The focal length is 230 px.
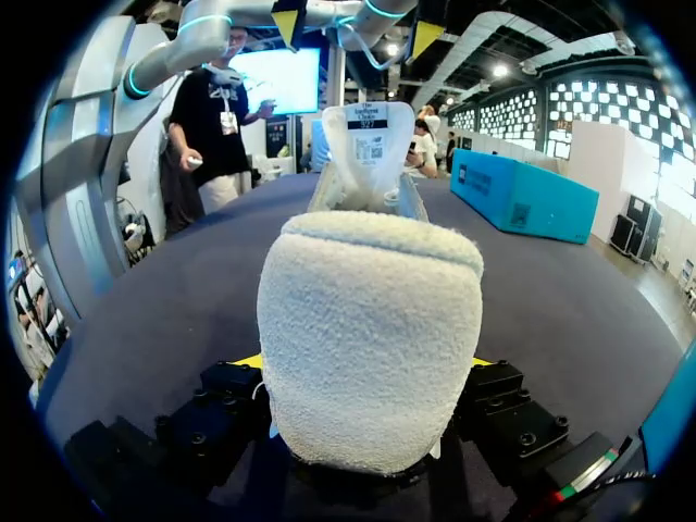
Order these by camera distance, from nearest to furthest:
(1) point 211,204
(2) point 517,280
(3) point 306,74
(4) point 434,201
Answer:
1. (2) point 517,280
2. (4) point 434,201
3. (1) point 211,204
4. (3) point 306,74

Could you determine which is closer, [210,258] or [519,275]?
[519,275]

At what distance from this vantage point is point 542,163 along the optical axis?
423.5 centimetres

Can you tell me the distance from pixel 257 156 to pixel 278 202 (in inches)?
165.81

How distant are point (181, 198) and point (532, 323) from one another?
119.76 inches

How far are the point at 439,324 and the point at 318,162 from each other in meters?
3.238

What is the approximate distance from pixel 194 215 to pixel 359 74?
605.4 cm

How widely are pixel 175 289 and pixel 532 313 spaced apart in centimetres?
39.5

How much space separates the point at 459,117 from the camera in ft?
19.216

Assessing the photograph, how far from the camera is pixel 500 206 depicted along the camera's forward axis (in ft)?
1.225

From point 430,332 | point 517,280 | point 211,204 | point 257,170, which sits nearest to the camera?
point 430,332

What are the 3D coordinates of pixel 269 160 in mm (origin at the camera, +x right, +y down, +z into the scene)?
(-1915, -2180, 4023)

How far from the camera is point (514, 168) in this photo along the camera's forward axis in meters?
0.313

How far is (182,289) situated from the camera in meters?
0.204

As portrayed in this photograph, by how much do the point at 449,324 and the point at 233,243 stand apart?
0.341 metres

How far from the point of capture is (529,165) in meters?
0.305

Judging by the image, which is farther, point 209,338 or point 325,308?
point 209,338

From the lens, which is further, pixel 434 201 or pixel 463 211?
pixel 434 201

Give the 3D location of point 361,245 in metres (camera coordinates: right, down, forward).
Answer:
(0.000, -0.005, 0.054)

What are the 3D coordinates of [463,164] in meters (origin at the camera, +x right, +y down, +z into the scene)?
(0.279, -0.285, 0.547)

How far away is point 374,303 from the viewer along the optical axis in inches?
1.97

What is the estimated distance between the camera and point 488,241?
1.093 feet

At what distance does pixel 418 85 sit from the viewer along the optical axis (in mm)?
5463
